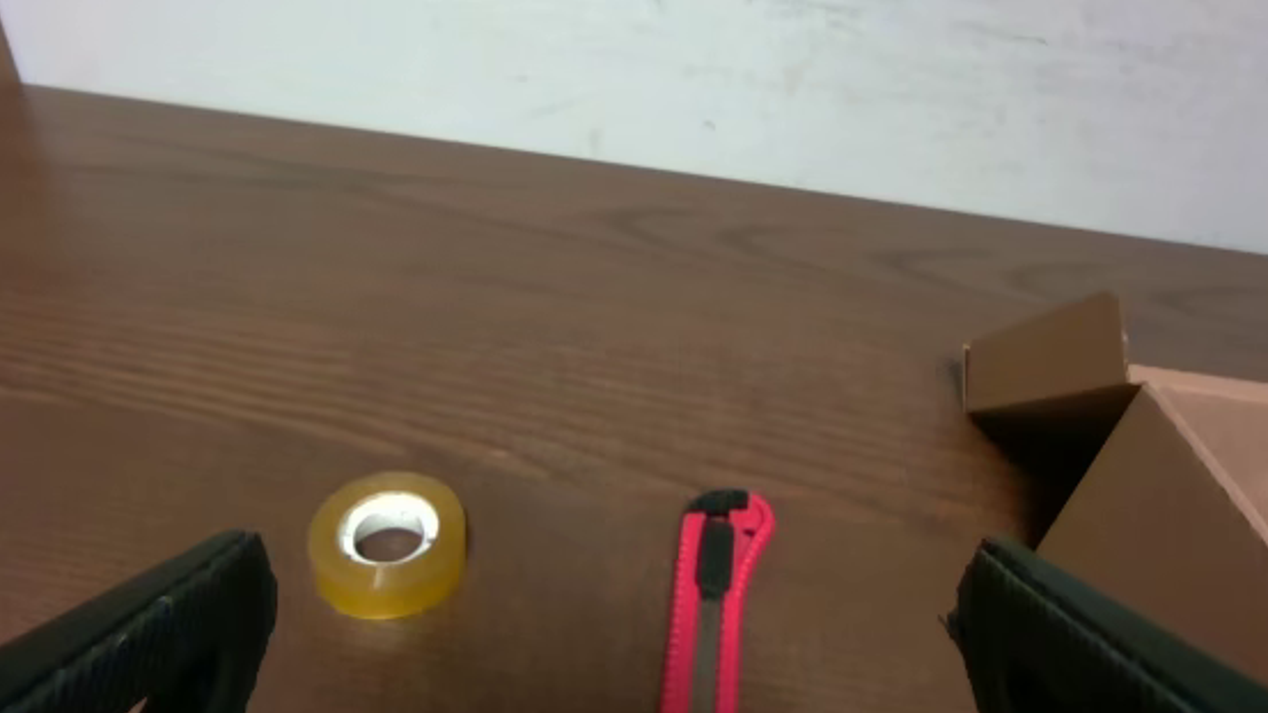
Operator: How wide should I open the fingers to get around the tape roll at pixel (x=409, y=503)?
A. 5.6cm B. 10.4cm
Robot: A
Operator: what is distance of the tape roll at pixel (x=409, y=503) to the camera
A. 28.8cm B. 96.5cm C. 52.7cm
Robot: A
